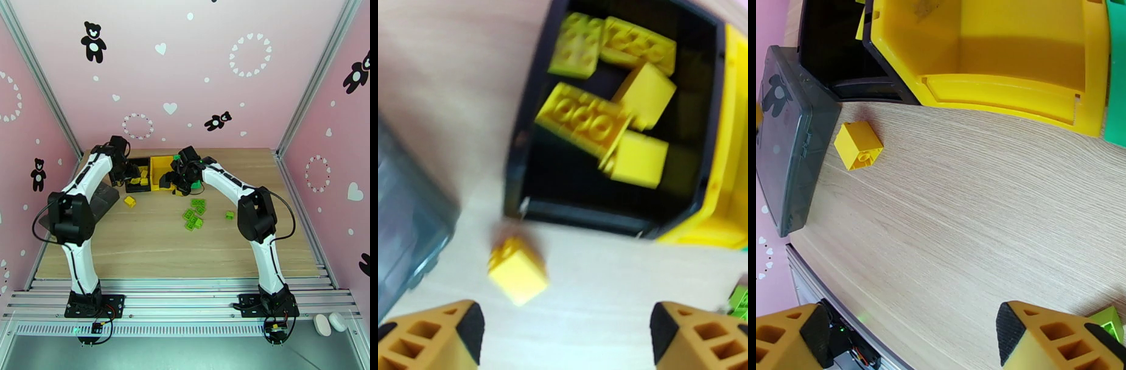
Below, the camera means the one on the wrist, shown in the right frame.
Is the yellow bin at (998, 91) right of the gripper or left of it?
Right

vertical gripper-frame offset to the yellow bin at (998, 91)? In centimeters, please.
Up: 7.6 cm

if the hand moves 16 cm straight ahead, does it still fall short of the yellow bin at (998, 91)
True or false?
False

